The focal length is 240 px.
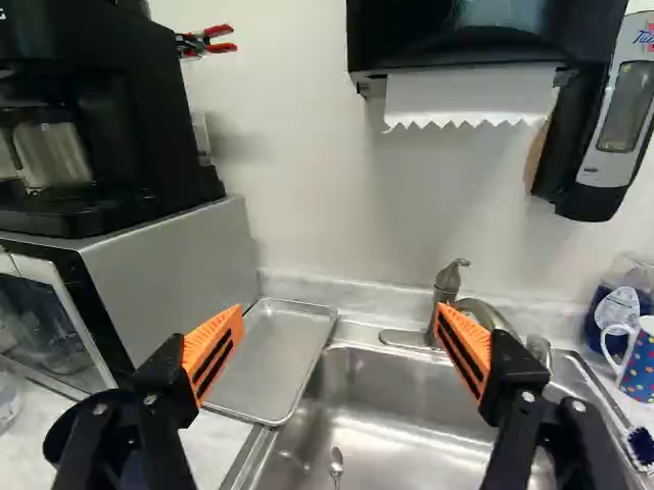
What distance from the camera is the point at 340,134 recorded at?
0.536 m

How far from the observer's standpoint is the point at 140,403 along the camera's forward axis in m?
0.100

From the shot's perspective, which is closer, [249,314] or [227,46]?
[227,46]

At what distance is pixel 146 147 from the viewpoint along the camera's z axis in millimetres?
382

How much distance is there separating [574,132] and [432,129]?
0.743 ft

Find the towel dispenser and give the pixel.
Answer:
(455,39)

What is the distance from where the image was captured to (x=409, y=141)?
510 mm

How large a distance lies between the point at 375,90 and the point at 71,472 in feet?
1.591

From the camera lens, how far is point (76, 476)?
0.075 metres

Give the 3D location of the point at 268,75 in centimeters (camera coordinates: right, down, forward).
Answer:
(-14.8, -39.2, 52.4)

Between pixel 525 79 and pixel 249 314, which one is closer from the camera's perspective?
pixel 525 79

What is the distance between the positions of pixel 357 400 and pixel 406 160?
57.9 centimetres

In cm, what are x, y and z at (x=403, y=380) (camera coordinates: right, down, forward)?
(15.3, 28.8, 55.9)

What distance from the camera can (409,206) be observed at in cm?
56.3

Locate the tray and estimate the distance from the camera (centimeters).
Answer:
(277, 357), 53.6 centimeters

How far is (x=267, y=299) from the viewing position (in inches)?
27.85

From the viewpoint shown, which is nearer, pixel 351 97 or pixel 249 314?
pixel 351 97

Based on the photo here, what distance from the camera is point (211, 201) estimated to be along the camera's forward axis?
20.29 inches

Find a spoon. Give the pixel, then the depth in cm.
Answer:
(336, 467), 52.1 cm

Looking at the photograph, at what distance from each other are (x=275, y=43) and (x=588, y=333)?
0.917 meters
